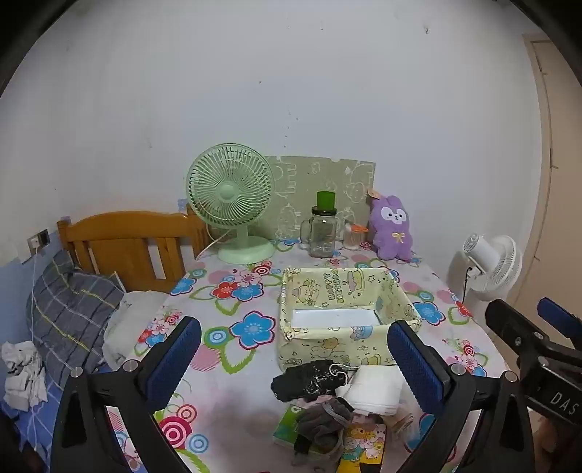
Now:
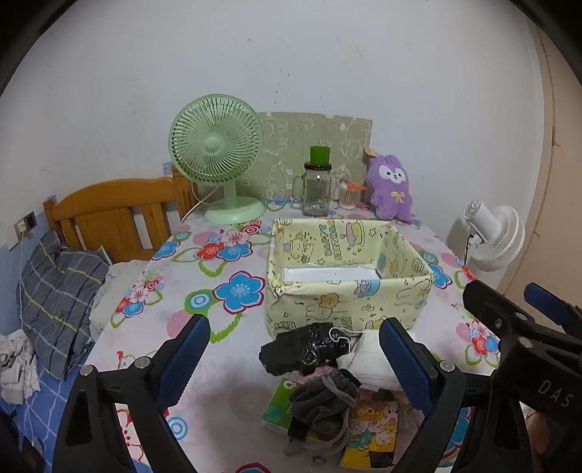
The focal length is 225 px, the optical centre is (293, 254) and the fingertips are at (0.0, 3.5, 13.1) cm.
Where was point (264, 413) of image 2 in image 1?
[274, 432]
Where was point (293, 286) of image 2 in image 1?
[301, 332]
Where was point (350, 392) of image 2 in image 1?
[345, 415]
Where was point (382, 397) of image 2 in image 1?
[371, 420]
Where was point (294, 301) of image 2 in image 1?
[301, 343]
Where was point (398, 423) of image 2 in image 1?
[386, 441]
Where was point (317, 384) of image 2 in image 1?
[319, 409]
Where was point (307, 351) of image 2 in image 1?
[311, 383]
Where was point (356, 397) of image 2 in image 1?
[350, 420]
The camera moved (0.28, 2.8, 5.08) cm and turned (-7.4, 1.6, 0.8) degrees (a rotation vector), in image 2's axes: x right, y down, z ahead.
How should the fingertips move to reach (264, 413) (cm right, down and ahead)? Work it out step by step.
Match in image 1: (274, 432)
Lens distortion: too large to triangulate
Estimated depth ≈ 16.9 cm
Right of the camera ≈ -2.7 cm
Down from the camera ≈ 14.8 cm
Offset = (right, down, depth) - fingertips = (-2.7, 14.8, 16.9) - (0.0, 3.5, 13.1) = (-2.7, 11.3, 3.8) cm
Between the fingers? no
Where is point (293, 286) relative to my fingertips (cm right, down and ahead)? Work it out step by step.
Match in image 1: (301, 332)
Lens distortion: too large to triangulate
Estimated depth ≈ 21.2 cm
Right of the camera = (x - centre x) · depth / focal length = (293 - 293) · 21.2 / 225 = 0.0 cm
Down from the camera = (y - centre y) · depth / focal length = (286 - 254) · 21.2 / 225 = 3.0 cm
Offset = (right, down, depth) - fingertips = (0.0, 3.0, 21.2) - (0.0, 3.5, 13.1) = (0.0, -0.5, 8.1) cm
Between the fingers? no
